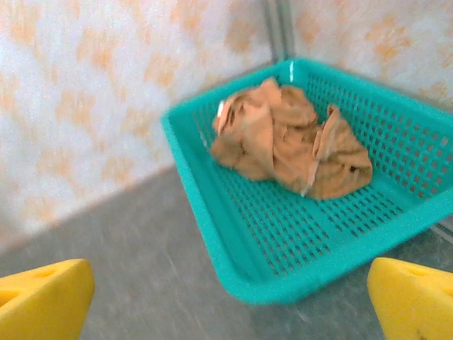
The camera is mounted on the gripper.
Do I correct left or right to get aligned with the t-shirt at (282, 138)?
Answer: right
How far does the arm still need to advance before the fingertips are even with the t-shirt at (282, 138) in centimeters? Leave out the unit.
Answer: 28
